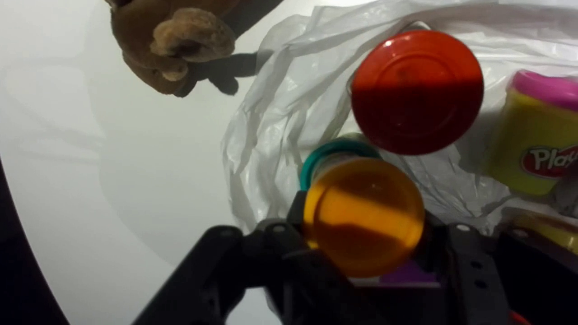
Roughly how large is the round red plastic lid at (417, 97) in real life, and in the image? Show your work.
Real span ≈ 4.3 cm
Edge pixels: (417, 30), (417, 154)
Span in pixels = 154 − 30 = 124 px
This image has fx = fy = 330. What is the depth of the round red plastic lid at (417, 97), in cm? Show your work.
Distance = focal length × real span ÷ span in pixels = 330 × 4.3 ÷ 124 = 11.4 cm
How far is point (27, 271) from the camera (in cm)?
40.7
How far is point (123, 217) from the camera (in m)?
0.330
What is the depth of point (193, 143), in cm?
27.8
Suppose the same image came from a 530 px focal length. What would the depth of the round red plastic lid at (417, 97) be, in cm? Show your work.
Distance = focal length × real span ÷ span in pixels = 530 × 4.3 ÷ 124 = 18.4 cm
